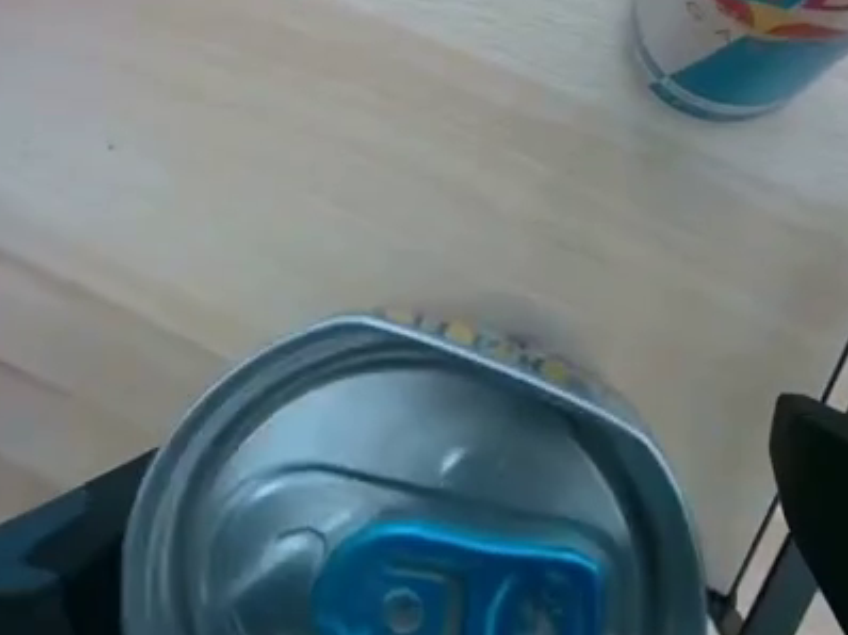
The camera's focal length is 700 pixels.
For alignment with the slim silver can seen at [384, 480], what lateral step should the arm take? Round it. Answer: 2 cm left
